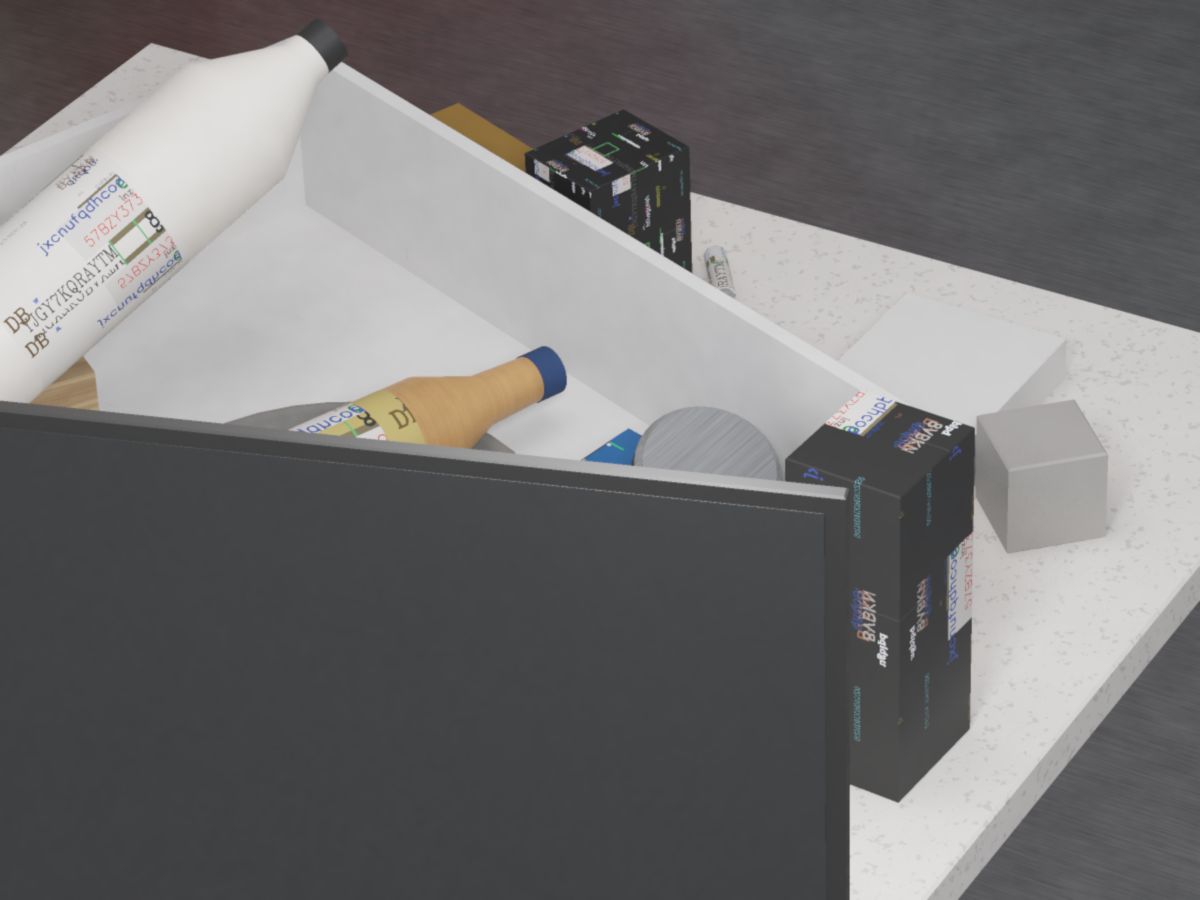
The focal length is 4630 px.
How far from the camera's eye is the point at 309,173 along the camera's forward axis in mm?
2965

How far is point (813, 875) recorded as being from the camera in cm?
200.6

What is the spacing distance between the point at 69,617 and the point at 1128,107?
254.5cm

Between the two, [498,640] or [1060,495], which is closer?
[498,640]

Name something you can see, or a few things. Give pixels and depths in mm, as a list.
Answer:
- battery (719, 270): 2881 mm
- bottle (149, 201): 2666 mm

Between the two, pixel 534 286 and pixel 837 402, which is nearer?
pixel 837 402

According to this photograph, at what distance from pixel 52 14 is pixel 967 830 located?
2.413 meters

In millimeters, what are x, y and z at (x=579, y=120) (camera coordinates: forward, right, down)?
(4435, -20, -316)

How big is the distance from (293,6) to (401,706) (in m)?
2.704

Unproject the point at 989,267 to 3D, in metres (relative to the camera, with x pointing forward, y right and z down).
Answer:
(4.192, 0.353, -0.165)

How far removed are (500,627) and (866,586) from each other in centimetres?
46.1

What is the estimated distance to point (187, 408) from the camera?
9.159 ft

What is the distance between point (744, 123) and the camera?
442.1cm

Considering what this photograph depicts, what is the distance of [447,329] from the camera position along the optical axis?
112.43 inches

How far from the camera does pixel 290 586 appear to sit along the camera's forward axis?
1.982m

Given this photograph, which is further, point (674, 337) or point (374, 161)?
point (374, 161)

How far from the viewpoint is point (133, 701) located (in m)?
2.038

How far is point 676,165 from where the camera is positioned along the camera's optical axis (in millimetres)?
2792
